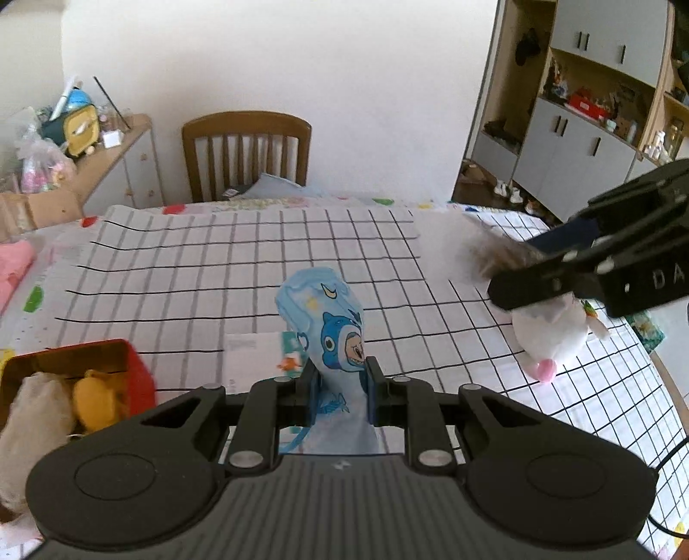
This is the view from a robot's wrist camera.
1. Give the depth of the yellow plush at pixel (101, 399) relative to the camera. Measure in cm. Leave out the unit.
21.1
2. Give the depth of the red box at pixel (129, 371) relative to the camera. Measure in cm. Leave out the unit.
22.3
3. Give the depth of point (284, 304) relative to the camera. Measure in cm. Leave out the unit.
14.9
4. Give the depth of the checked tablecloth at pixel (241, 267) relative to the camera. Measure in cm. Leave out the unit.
42.2
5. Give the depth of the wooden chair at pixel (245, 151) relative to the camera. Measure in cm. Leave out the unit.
103.7
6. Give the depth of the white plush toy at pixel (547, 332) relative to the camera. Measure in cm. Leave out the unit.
31.8
